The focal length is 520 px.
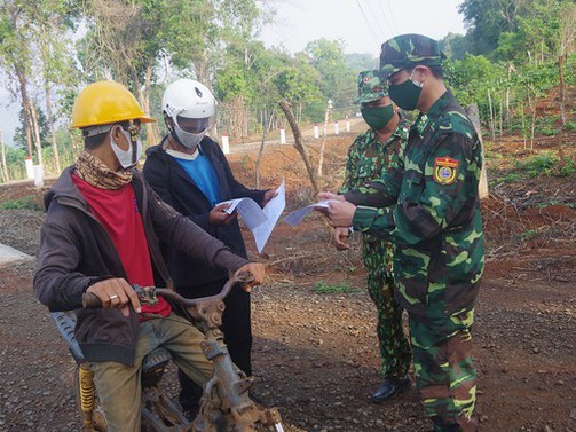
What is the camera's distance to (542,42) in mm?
23800

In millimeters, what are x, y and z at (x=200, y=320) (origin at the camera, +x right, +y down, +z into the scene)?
(-334, 402, 2043)

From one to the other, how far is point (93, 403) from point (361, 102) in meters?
2.24

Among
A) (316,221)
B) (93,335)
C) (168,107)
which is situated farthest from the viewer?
(316,221)

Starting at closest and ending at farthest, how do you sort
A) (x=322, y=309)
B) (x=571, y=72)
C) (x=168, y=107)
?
(x=168, y=107), (x=322, y=309), (x=571, y=72)

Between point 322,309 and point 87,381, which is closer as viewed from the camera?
point 87,381

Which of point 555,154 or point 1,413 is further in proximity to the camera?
point 555,154

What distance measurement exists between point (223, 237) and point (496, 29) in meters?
44.9

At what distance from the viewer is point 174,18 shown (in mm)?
23795

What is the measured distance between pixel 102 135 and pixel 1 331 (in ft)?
12.4

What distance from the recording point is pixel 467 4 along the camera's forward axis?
161ft

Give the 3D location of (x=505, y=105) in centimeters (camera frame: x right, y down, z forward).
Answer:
(846, -428, 1987)

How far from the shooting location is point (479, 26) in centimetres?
4545

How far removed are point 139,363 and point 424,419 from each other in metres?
1.75

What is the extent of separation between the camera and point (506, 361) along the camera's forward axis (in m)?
3.68

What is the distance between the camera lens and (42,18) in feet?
68.3

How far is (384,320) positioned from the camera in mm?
3228

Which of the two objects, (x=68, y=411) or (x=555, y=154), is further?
(x=555, y=154)

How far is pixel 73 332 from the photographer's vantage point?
253 cm

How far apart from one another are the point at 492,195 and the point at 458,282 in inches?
309

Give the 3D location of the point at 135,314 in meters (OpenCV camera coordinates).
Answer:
(-0.66, 0.43, 2.33)

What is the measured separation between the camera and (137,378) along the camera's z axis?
233 centimetres

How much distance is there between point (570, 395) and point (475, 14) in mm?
50614
